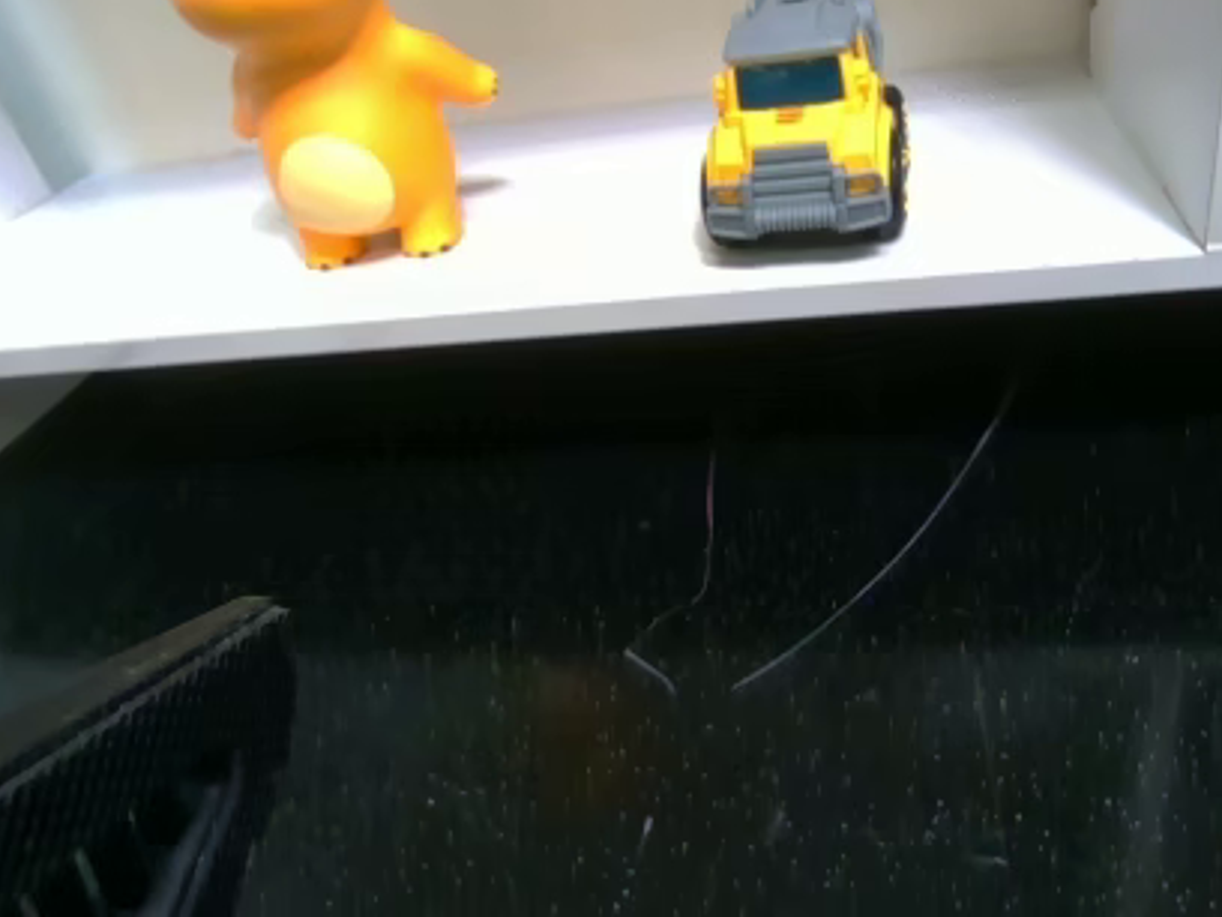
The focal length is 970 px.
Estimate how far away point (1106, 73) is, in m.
0.38
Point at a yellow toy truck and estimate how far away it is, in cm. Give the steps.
Pixel: (807, 163)
Edges: (717, 107), (903, 107)
Size in the image = 903 - 717 = 186 px
True size ≈ 5.8 cm
Depth = focal length * true size / size in the image = 970 * 5.8 / 186 = 30.2 cm
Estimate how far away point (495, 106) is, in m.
0.49
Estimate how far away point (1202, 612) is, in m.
0.28
